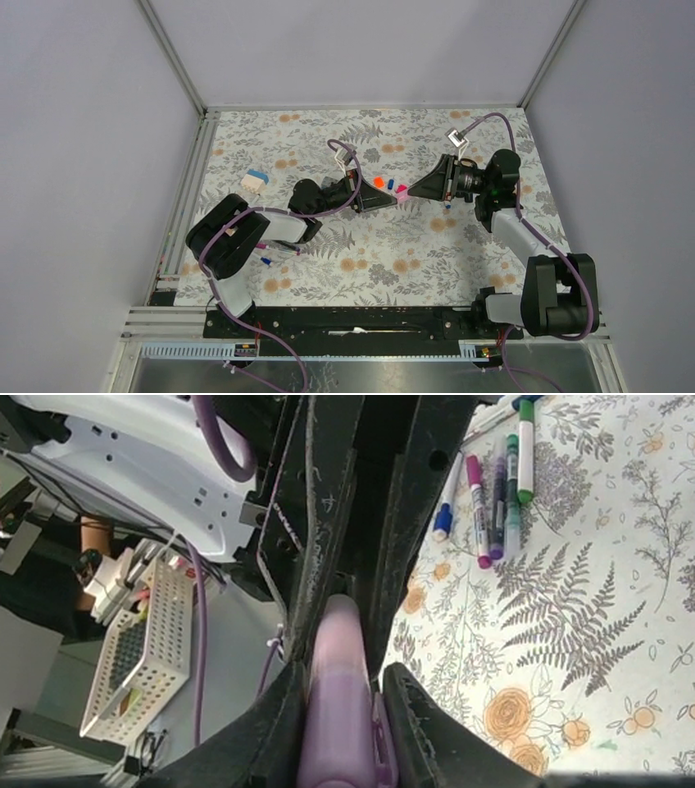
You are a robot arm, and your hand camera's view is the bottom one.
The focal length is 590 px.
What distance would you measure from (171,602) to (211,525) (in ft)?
1.687

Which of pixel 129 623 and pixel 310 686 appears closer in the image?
pixel 310 686

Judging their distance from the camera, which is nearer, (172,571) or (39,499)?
(39,499)

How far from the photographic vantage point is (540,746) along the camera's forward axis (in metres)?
0.384

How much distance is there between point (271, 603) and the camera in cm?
81.7

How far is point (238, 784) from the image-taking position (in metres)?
0.070

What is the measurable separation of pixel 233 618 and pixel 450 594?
18.25 inches

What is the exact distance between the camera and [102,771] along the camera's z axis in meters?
2.504

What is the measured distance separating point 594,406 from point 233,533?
339 millimetres

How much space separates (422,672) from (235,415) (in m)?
0.284

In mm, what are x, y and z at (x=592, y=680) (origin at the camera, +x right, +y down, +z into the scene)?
(159, 58, 377)

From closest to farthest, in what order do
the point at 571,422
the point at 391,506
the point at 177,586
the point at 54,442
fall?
the point at 391,506
the point at 54,442
the point at 571,422
the point at 177,586

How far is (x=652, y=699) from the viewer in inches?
13.43

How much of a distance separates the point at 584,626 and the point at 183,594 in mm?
807

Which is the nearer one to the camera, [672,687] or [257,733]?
[257,733]

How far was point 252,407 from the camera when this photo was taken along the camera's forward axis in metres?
0.299

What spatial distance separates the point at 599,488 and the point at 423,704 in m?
0.399

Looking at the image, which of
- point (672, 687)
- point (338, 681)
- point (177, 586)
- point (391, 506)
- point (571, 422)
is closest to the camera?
point (338, 681)

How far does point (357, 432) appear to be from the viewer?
0.205m

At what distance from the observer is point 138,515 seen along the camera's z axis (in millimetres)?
935

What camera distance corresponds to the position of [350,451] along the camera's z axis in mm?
202

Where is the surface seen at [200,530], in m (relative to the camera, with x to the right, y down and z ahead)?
(-0.136, -0.056, 0.543)

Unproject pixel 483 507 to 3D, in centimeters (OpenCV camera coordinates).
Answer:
(12.5, -7.7, 54.0)
